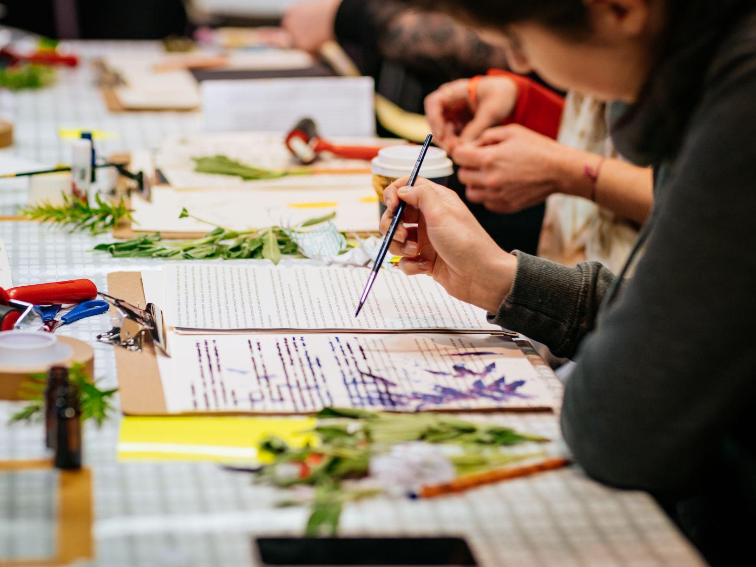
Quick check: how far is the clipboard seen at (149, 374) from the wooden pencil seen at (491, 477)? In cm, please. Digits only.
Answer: 28.2
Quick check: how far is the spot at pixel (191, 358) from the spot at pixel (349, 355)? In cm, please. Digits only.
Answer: 12.5
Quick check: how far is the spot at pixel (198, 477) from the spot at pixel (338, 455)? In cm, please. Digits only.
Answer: 9.6
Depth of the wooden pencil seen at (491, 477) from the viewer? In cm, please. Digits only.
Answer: 103.9
